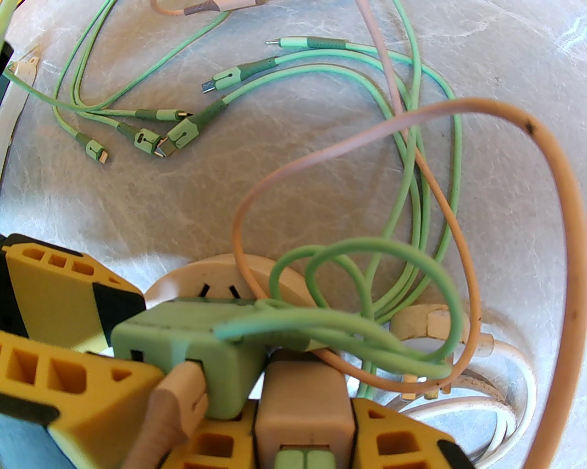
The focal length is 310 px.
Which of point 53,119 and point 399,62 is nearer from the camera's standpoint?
point 399,62

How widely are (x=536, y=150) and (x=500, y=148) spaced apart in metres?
0.027

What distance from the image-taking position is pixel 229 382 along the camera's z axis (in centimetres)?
6.8

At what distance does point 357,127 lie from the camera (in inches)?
5.14

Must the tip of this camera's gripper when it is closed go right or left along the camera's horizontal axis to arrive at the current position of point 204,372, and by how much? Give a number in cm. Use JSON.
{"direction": "left", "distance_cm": 2.4}

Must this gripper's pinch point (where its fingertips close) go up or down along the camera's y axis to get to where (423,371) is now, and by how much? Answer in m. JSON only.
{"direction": "up", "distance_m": 0.017}

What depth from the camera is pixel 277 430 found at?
63 mm

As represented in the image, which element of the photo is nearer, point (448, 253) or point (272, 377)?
point (272, 377)

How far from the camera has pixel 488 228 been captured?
12.7 cm

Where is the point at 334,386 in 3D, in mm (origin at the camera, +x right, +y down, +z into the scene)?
(11, 38, 79)

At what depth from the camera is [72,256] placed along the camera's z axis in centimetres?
10.2

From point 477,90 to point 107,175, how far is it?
20.9cm

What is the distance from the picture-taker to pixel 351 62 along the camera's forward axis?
127 mm

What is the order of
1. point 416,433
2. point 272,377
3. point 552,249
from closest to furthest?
point 416,433
point 272,377
point 552,249

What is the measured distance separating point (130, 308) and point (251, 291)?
0.165 ft

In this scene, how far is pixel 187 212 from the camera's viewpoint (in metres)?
0.145

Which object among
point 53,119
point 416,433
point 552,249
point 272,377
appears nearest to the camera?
point 416,433

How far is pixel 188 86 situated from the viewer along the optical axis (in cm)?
13.9

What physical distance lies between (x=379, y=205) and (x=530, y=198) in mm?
86

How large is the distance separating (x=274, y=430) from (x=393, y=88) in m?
0.145

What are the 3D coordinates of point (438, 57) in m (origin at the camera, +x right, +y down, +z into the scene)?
(0.074, -0.100, 0.121)

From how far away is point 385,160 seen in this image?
13.0cm

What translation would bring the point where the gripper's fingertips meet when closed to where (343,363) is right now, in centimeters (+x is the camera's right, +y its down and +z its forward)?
(1.3, -1.3, 0.2)

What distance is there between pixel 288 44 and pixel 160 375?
0.151m

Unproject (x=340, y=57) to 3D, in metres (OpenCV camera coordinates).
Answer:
(0.023, -0.095, 0.128)

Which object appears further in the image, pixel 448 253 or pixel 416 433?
pixel 448 253

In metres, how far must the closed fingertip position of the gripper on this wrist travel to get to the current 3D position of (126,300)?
0.076
